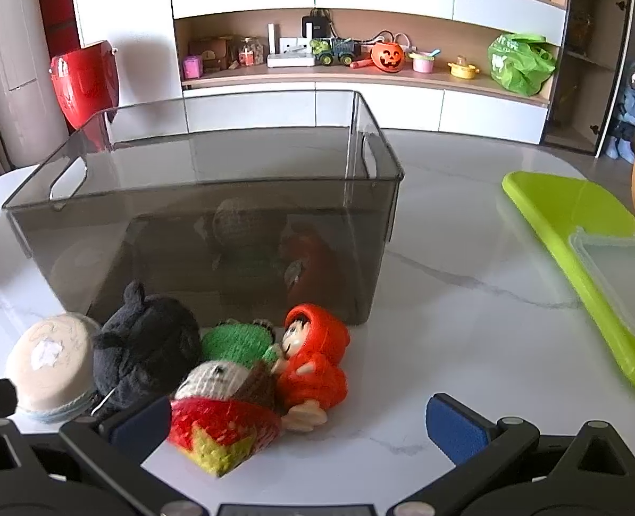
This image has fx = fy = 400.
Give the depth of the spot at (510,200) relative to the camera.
About 18.5 in
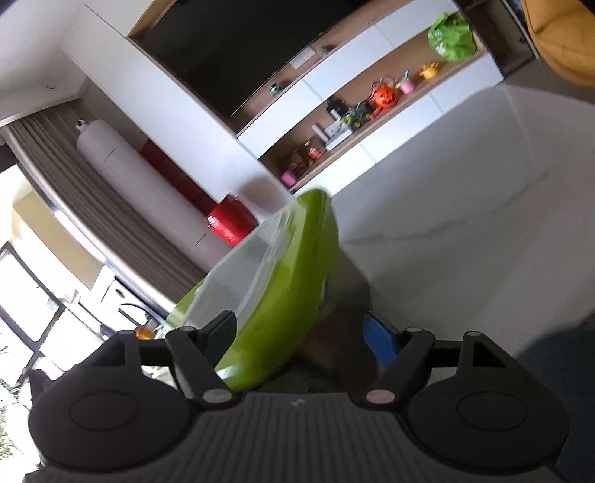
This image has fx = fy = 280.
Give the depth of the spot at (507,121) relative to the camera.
About 14.0 in
